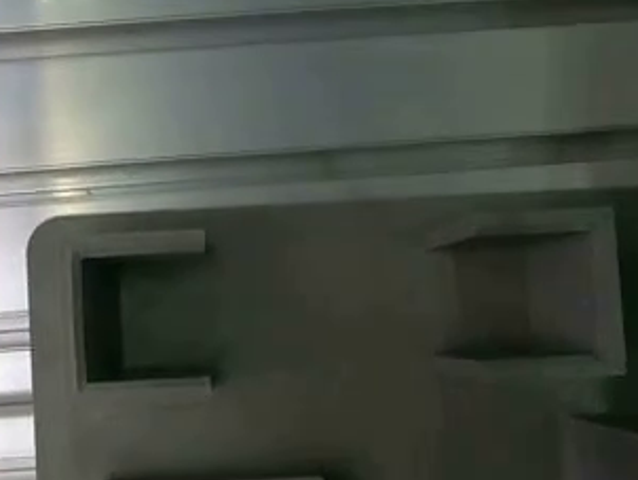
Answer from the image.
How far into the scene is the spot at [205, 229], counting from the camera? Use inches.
It's about 8.9 inches away.
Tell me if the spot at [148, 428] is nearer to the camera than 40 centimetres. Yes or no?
yes
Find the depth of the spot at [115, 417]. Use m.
About 0.217 metres from the camera.
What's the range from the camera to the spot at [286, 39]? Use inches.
Roughly 9.5 inches from the viewpoint.
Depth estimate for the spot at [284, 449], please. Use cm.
Somewhere near 22.3 centimetres.
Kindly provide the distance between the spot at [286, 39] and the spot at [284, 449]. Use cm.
That's roughly 11.4 centimetres.
